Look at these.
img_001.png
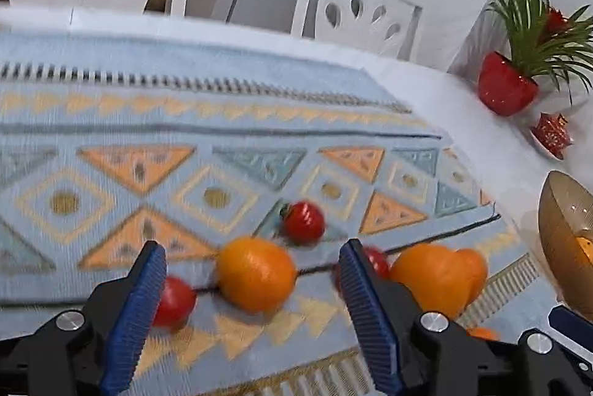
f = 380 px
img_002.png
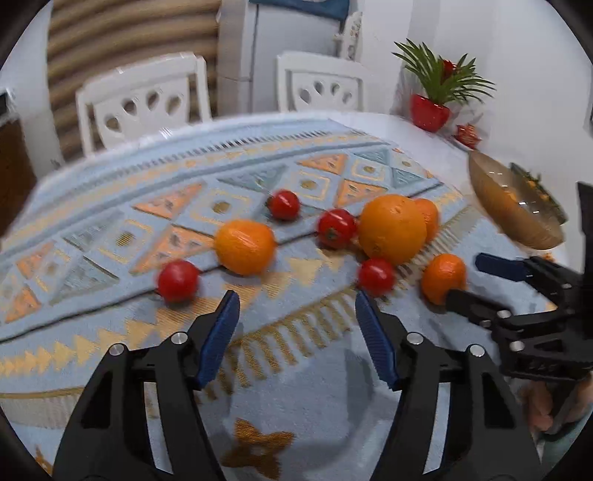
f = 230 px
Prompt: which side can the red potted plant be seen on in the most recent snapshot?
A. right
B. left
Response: A

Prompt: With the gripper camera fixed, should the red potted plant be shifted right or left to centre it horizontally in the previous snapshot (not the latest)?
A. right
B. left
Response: B

